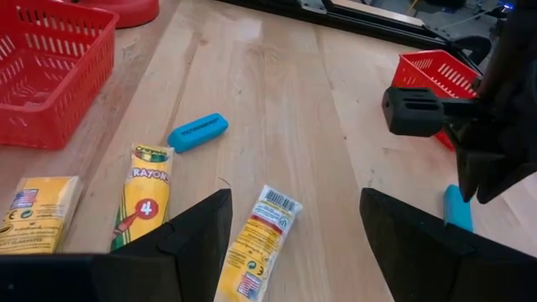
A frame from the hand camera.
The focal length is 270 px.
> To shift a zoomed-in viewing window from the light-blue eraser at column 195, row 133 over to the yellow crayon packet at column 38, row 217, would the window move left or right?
Left
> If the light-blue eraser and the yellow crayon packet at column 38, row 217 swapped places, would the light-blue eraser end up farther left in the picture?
Yes
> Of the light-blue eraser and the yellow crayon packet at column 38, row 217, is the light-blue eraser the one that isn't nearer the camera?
Yes
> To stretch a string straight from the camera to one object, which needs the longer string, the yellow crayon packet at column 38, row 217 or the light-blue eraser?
The light-blue eraser
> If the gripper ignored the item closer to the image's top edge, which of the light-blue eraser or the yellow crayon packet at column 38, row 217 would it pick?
The yellow crayon packet
